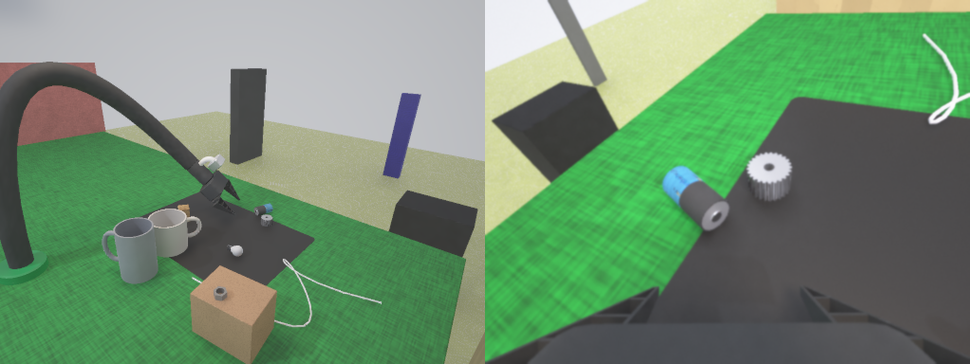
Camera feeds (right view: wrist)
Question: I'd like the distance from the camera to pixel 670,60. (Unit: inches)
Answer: About 101.7in from the camera.

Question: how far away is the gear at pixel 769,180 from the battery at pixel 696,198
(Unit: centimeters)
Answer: I get 5.3cm.

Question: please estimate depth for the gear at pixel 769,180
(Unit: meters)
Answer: That's 0.178m.

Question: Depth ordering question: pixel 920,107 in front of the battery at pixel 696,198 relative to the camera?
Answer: no

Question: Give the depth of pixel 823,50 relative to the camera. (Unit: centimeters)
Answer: Maybe 36.3cm.

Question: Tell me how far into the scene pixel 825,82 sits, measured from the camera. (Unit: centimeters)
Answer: The camera is 30.2cm from pixel 825,82.

